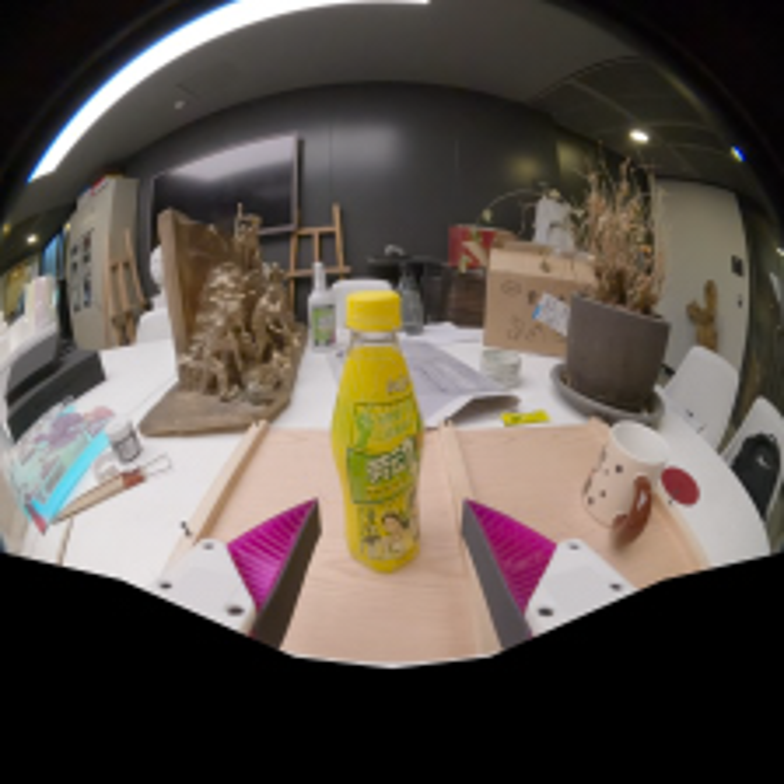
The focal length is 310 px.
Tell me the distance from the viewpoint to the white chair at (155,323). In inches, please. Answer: 53.4
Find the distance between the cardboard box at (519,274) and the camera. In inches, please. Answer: 27.9
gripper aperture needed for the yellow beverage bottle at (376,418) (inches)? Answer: 2.2
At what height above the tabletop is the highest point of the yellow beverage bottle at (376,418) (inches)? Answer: 8.8
